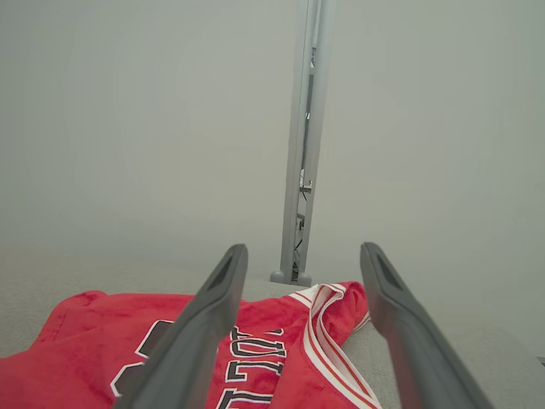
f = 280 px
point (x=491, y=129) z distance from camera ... 58.5 cm
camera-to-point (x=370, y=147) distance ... 65.1 cm
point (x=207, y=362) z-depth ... 7.0 cm
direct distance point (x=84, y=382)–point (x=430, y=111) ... 72.6 cm
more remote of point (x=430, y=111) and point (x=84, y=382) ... point (x=430, y=111)
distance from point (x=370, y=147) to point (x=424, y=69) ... 20.2 cm
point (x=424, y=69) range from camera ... 58.4 cm
